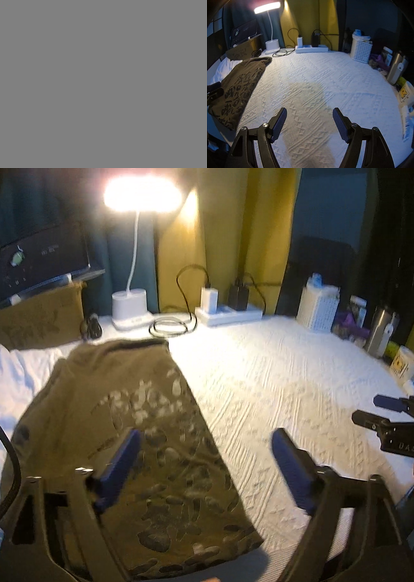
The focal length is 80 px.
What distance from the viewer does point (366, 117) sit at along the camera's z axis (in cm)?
15.8

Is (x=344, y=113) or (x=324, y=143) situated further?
(x=344, y=113)

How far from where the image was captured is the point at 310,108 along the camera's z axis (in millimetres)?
186

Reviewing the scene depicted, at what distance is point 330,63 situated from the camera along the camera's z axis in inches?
12.99

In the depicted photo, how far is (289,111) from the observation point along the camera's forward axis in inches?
7.04

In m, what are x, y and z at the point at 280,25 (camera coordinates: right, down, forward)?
(-0.190, -0.413, 0.366)

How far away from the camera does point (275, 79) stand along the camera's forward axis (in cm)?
26.1

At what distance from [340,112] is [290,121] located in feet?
0.370

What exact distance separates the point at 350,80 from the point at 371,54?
0.286 metres

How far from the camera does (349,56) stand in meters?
0.395

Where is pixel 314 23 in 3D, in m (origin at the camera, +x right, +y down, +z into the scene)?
(0.025, -0.401, 0.364)

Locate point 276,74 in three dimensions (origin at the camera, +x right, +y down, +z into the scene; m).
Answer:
(-0.127, -0.053, 0.279)

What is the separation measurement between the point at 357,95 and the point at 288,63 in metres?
0.306

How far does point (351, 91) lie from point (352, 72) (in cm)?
11.1

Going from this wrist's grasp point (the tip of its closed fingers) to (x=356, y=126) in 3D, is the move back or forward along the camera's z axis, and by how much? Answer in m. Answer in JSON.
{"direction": "back", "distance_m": 0.062}

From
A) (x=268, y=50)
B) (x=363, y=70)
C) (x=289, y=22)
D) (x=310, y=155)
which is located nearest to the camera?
(x=310, y=155)

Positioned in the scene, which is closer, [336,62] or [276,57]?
[336,62]

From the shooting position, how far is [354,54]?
36.2 cm

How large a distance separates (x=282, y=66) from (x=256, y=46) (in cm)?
34.6

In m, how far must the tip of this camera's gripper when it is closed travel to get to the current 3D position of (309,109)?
0.056

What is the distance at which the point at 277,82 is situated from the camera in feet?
0.822

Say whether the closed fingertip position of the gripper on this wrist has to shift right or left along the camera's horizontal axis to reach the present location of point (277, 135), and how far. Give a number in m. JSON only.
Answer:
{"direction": "left", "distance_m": 0.037}

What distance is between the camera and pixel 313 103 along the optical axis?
0.196 m

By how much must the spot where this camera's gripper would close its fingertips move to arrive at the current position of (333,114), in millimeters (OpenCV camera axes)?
(34, 2, -18)

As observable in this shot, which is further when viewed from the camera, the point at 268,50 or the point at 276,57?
the point at 268,50

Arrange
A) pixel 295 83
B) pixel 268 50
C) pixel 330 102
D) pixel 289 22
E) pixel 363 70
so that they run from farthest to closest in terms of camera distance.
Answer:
pixel 268 50
pixel 289 22
pixel 363 70
pixel 295 83
pixel 330 102

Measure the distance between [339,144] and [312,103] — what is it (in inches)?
4.65
